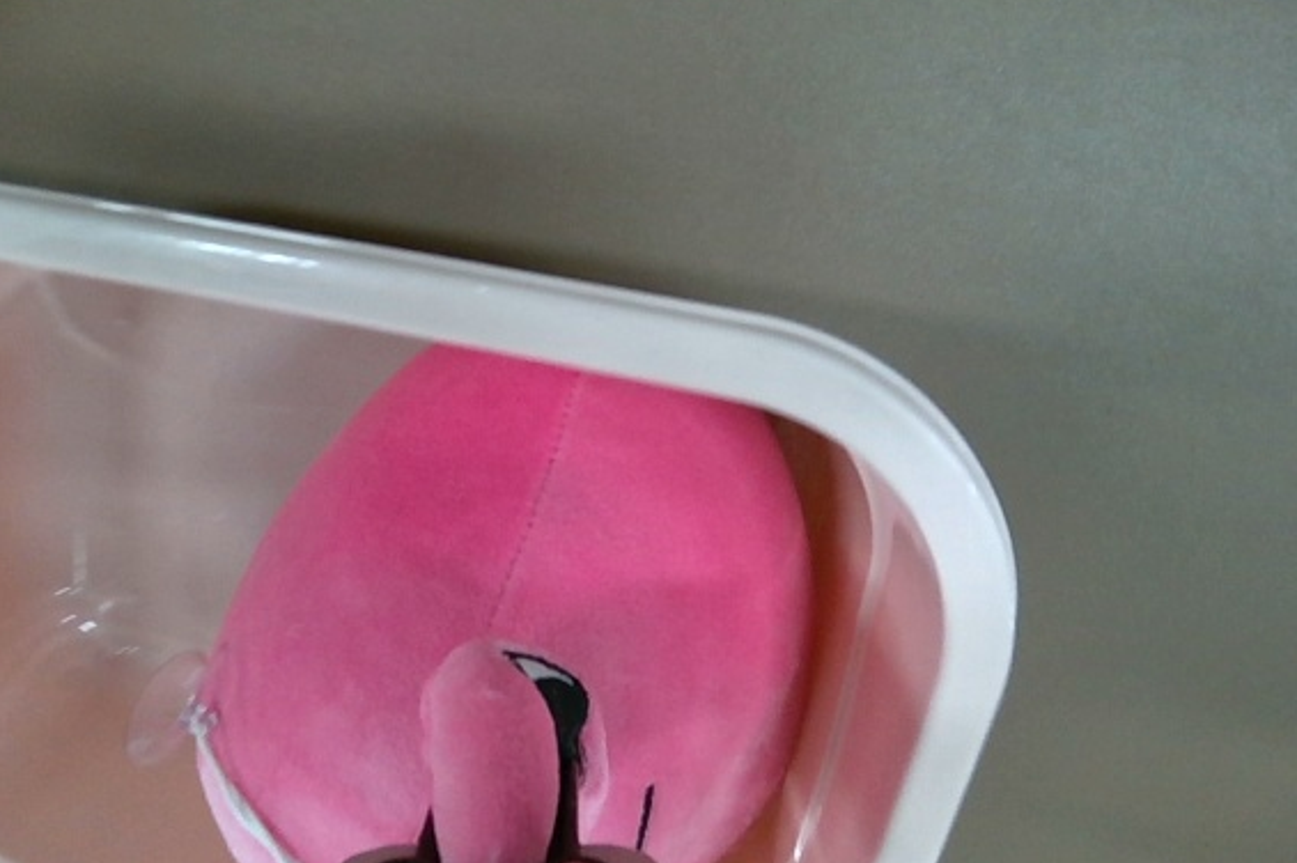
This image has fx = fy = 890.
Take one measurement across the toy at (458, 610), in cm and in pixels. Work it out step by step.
Physical size ≈ 13.3 cm
Endpoints: (295, 492), (751, 821)
Size in the image = √((751 − 295)² + (821 − 492)²) = 562 px
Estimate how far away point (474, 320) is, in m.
0.155
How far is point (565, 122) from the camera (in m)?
0.266
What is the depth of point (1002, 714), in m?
0.310
